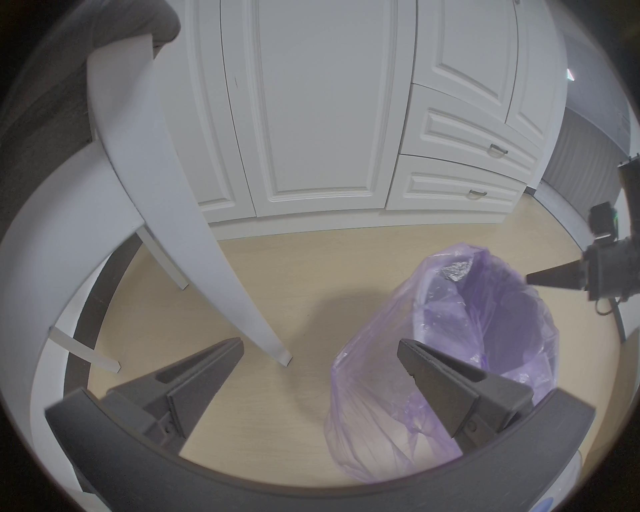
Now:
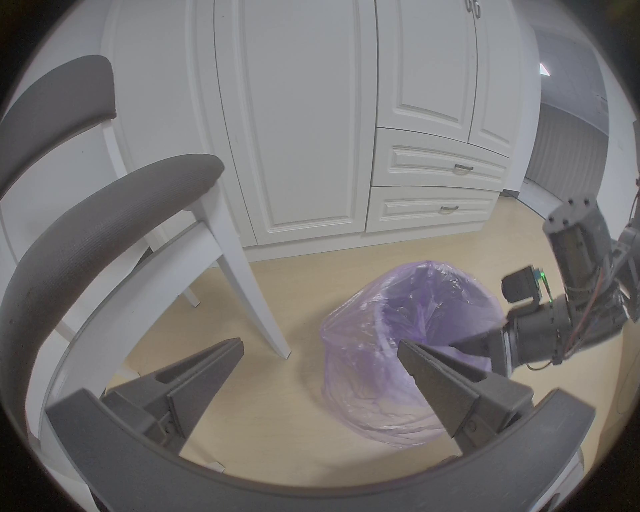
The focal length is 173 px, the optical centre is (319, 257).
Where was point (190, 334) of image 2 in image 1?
[174, 321]
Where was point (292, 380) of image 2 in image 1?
[291, 387]
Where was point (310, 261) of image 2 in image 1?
[318, 239]
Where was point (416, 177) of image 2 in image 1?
[449, 151]
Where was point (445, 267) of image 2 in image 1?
[501, 260]
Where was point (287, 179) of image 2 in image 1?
[297, 134]
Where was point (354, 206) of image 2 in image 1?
[376, 176]
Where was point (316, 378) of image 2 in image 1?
[321, 385]
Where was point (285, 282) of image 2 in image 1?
[287, 262]
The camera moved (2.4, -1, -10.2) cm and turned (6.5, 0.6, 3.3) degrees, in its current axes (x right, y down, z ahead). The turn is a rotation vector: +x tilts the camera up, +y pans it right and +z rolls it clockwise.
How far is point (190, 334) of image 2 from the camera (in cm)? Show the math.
Match in image 1: (174, 321)
Lens distortion: too large to triangulate
Depth ≈ 42.9 cm
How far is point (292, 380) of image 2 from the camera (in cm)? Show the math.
Match in image 1: (291, 387)
Lens distortion: too large to triangulate
Depth ≈ 35.1 cm
